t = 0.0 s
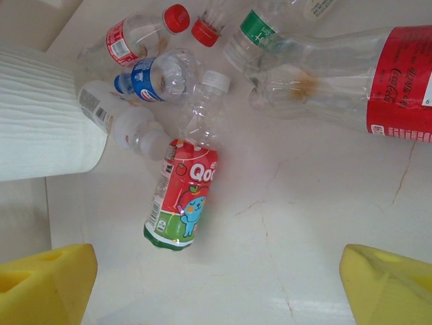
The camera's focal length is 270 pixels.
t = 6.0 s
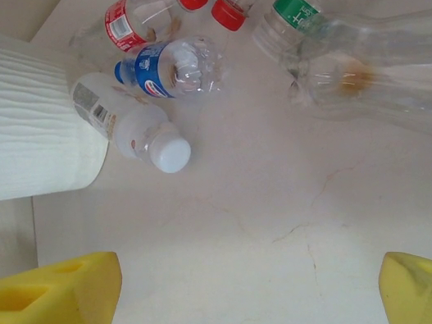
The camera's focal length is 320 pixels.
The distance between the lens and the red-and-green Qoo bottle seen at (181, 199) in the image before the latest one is 29.0 cm.
